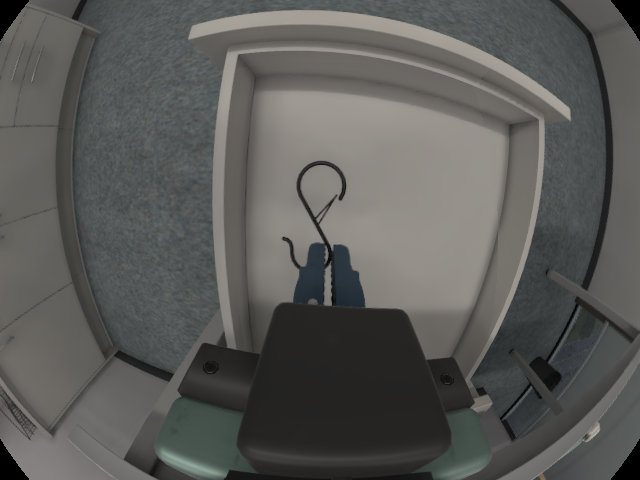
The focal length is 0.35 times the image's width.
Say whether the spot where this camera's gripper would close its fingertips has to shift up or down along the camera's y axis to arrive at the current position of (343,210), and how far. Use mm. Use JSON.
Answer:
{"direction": "up", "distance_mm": 43}

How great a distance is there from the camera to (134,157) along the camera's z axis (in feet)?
2.243

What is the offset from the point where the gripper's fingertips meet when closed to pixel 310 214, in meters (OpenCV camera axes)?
(-0.013, -0.028, -0.011)

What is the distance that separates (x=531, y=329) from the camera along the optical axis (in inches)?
35.59

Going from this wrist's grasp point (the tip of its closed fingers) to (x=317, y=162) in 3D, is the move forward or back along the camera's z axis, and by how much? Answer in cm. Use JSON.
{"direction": "back", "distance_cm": 2.1}

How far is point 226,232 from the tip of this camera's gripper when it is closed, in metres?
0.101

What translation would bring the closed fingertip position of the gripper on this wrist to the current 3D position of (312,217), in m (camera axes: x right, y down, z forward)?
(-0.011, -0.026, -0.011)

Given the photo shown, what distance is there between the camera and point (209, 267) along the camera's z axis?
81.0cm

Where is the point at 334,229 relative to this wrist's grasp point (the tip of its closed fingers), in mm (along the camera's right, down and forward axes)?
(10, -22, 84)

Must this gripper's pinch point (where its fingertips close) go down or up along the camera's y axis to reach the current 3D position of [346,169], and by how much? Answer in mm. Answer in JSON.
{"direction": "up", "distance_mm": 86}

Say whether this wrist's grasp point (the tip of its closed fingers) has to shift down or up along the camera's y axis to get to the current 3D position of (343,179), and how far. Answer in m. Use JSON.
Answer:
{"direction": "up", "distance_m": 0.051}

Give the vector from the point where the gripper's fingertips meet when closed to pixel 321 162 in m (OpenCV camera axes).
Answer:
(-0.005, -0.062, -0.022)

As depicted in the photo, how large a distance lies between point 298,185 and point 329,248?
0.050 metres

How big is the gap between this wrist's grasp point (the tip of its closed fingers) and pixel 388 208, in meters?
0.113

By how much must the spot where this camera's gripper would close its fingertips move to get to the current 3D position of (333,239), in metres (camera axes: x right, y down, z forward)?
(0.009, -0.011, 0.088)

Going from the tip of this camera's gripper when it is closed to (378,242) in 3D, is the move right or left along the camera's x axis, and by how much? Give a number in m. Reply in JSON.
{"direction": "right", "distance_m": 0.061}

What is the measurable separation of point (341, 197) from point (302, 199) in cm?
2.7

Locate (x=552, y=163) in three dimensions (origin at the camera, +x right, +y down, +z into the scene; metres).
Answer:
(1.118, -0.368, 0.632)

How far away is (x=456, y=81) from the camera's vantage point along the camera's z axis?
15.3cm

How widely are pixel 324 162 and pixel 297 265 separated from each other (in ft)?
0.252
